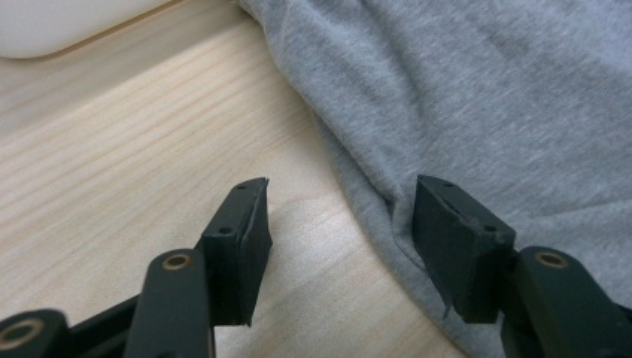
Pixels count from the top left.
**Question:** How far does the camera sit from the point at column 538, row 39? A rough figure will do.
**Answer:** I'd estimate 5 in.

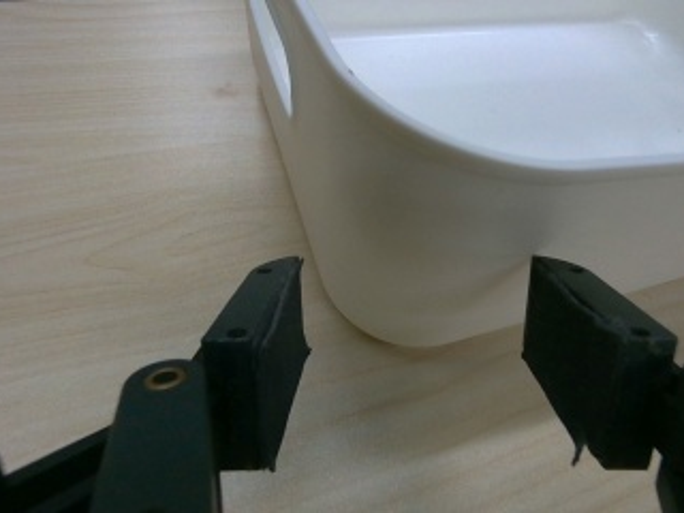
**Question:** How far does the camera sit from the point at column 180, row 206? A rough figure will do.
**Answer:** I'd estimate 7 in.

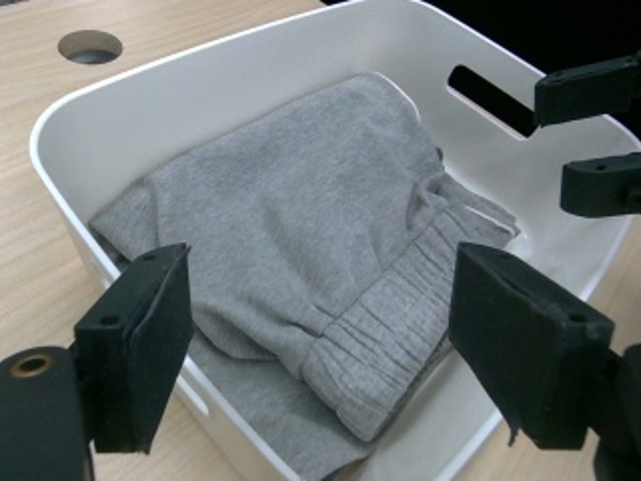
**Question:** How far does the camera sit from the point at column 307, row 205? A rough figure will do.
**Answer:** I'd estimate 9 in.

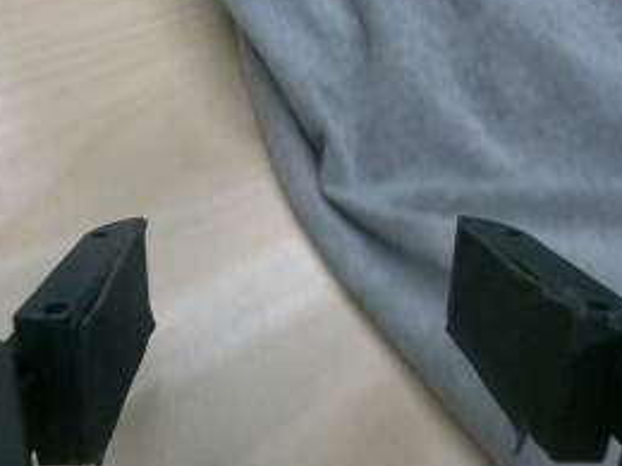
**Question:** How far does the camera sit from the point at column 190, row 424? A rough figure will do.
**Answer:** I'd estimate 5 in.

